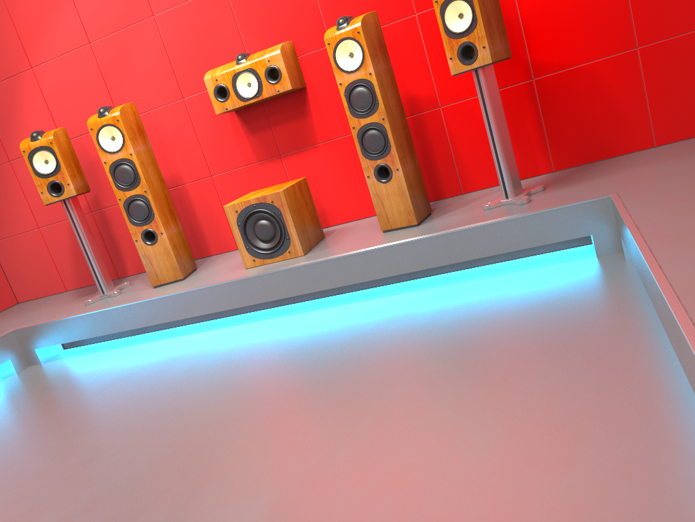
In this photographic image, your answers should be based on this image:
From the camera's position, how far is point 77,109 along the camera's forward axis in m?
3.95

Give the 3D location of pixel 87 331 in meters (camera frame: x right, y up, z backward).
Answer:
(-1.51, -0.41, -3.49)

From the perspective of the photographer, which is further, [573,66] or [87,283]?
[87,283]

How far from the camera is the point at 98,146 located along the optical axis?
10.9 feet

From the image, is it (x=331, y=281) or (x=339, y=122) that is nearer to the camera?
(x=331, y=281)

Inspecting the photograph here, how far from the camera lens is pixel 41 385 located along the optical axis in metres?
3.23

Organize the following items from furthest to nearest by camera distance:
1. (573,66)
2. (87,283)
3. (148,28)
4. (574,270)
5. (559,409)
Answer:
(87,283), (148,28), (573,66), (574,270), (559,409)

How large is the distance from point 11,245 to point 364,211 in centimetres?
275

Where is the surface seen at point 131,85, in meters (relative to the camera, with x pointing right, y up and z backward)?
(-1.36, 1.10, -3.79)

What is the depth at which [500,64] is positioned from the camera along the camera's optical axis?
124 inches

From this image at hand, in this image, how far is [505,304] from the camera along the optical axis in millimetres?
2355

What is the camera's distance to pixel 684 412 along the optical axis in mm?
1412

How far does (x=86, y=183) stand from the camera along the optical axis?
147 inches

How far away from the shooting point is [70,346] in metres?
3.84

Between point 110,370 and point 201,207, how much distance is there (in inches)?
49.3

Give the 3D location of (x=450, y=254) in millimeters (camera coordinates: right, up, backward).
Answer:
(466, 29, -2726)

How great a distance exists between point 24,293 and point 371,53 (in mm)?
3364

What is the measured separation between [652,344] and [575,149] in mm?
1688

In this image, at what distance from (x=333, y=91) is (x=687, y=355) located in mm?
2585

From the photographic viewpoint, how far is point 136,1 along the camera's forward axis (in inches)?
142

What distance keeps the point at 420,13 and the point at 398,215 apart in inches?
43.4

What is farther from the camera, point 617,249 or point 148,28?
point 148,28

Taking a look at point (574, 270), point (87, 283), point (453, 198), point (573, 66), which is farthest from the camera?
point (87, 283)
